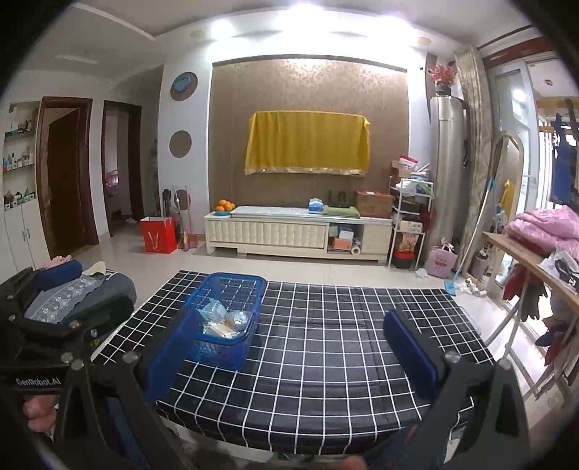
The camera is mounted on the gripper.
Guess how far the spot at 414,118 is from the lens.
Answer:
1772 millimeters
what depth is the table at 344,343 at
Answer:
553 millimeters
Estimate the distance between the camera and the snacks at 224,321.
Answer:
555 millimeters
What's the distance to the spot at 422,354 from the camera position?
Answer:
79 millimeters
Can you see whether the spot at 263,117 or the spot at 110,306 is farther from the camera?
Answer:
The spot at 263,117
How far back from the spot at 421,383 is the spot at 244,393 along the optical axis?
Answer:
323 millimeters
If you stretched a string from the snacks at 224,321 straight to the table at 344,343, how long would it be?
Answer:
330 millimeters
